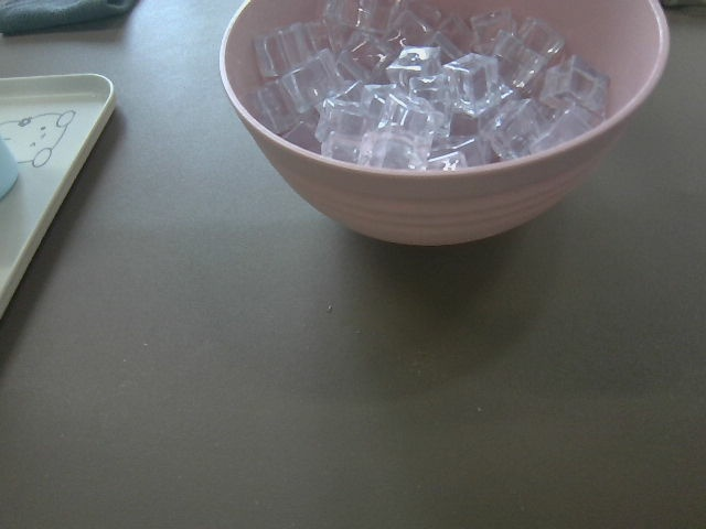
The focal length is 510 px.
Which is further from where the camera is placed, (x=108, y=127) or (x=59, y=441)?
(x=108, y=127)

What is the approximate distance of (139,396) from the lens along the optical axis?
0.247 metres

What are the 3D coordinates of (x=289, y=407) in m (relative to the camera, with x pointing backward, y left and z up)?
(-0.236, 0.029, -0.064)

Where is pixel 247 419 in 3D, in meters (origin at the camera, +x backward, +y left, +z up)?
(-0.234, 0.048, -0.069)

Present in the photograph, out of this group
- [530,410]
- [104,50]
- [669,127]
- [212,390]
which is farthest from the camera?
[104,50]

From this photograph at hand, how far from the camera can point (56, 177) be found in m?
0.340

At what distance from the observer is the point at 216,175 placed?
1.082 feet

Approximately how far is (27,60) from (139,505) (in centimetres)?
40.2

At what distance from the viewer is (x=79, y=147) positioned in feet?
1.117

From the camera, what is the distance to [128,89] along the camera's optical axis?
15.55 inches

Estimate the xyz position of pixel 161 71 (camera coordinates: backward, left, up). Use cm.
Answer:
(-40.6, 15.2, 15.6)

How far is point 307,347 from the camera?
252 millimetres

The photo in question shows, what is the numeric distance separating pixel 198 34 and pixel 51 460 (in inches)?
13.69

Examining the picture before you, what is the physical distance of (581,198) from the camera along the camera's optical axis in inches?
11.37

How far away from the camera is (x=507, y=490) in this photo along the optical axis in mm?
206

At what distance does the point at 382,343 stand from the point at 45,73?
0.375 m

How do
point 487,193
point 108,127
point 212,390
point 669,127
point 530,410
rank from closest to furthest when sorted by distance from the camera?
point 487,193 → point 530,410 → point 212,390 → point 669,127 → point 108,127

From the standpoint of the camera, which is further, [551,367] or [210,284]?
[210,284]

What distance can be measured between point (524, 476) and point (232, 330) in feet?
0.498

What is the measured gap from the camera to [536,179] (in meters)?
0.187

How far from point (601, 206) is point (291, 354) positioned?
7.37 inches

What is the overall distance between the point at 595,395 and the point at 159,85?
36.4 centimetres
